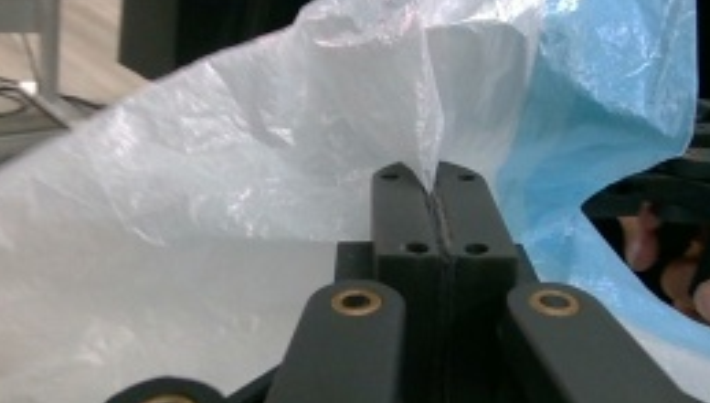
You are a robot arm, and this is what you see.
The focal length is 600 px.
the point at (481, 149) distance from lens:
14 cm
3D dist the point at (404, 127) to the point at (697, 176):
10 cm
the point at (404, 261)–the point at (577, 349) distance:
3 cm
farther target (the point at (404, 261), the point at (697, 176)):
the point at (697, 176)
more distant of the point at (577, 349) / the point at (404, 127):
the point at (404, 127)
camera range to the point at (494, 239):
9 cm
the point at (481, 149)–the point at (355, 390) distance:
9 cm
